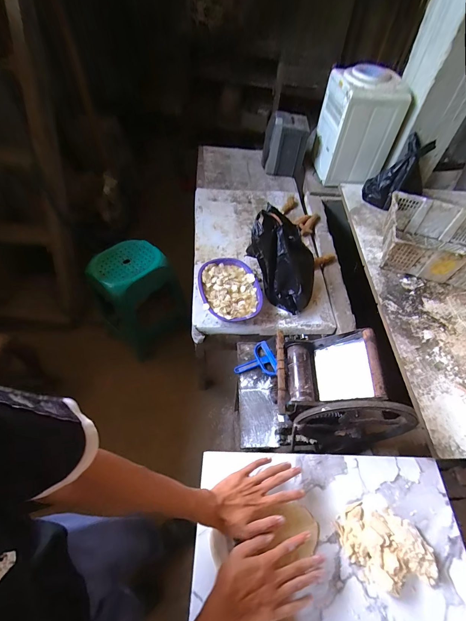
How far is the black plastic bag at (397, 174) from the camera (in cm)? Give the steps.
Edge pixels: (435, 139), (372, 205)
Physical size ≈ 45.4 cm
Size in the image = √((435 − 372)² + (205 − 139)²) = 91 px
Focal length ≈ 290 px
Distance = focal length × physical size ÷ size in the image = 290 × 45.4 ÷ 91 = 144.7 cm
